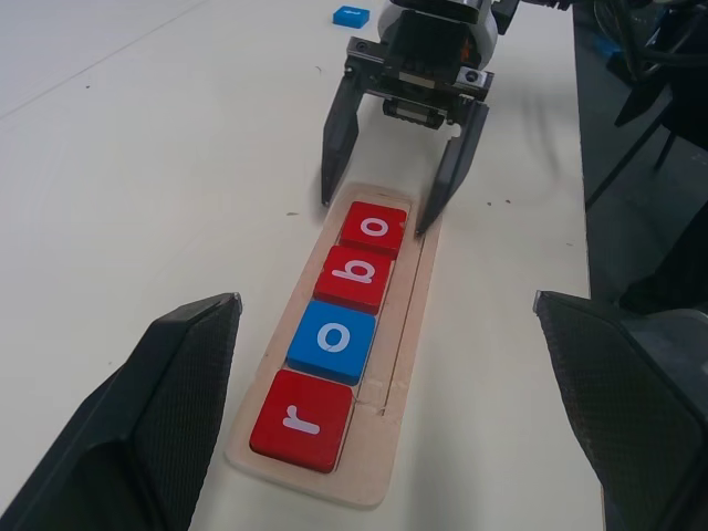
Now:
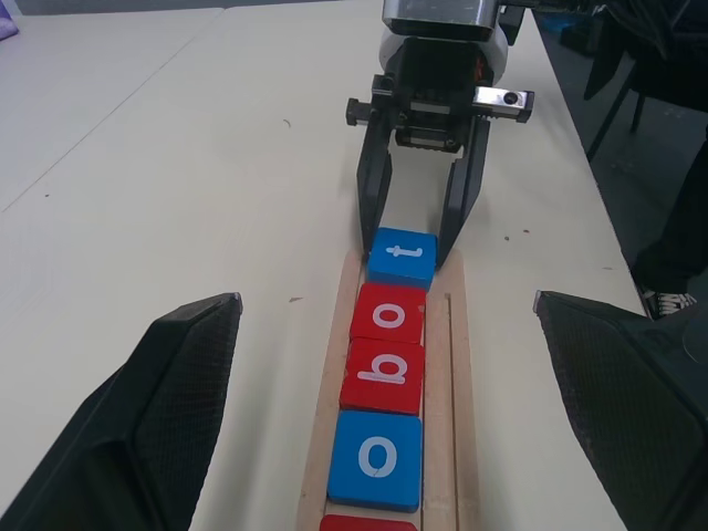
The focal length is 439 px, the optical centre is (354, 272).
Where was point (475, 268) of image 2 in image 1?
[449, 234]
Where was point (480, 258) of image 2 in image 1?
[456, 227]
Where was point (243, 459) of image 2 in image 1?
hidden
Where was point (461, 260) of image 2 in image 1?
[439, 225]
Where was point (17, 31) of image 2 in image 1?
out of view
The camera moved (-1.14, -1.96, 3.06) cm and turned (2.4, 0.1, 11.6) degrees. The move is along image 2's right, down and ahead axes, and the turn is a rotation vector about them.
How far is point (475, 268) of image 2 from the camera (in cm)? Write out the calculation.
Same point in image 1: (449, 234)
Lens distortion: small
Without the rotation = (449, 234) rotated by (-2.4, -0.1, -11.6) degrees = (440, 234)
Parallax in x = 440 - 475 = -35 px
Pixels from centre = 440 - 354 = 86 px
Depth = (focal length * move right - pixels from centre * move ahead) / parallax = (439 * (-1.14) - 86 * 3.06) / (-35) = (-500.46 - 263.16) / (-35) = -763.62 / (-35) = 21.8 cm
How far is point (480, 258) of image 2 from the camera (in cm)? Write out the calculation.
Same point in image 1: (456, 227)
Lens distortion: small
Without the rotation = (456, 227) rotated by (-2.4, -0.1, -11.6) degrees = (446, 226)
Parallax in x = 446 - 480 = -34 px
Pixels from centre = 446 - 354 = 92 px
Depth = (focal length * move right - pixels from centre * move ahead) / parallax = (439 * (-1.14) - 92 * 3.06) / (-34) = (-500.46 - 281.52) / (-34) = -781.98 / (-34) = 23.0 cm
